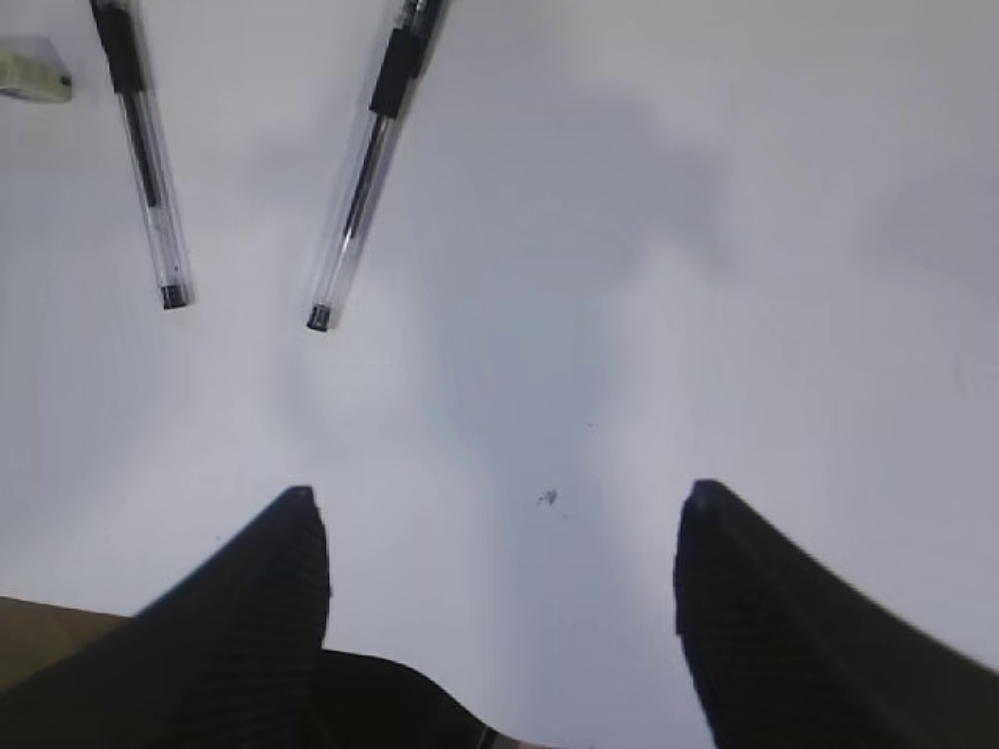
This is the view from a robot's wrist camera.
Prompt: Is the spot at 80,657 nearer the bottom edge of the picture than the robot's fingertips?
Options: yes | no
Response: yes

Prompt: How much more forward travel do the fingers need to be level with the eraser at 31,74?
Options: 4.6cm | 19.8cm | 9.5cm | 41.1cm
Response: 19.8cm

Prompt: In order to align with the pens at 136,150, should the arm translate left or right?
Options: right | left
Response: left

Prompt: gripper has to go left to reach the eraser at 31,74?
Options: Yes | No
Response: Yes

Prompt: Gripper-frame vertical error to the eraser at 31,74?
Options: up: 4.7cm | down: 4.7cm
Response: up: 4.7cm

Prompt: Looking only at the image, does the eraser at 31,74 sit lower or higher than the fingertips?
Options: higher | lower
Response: higher

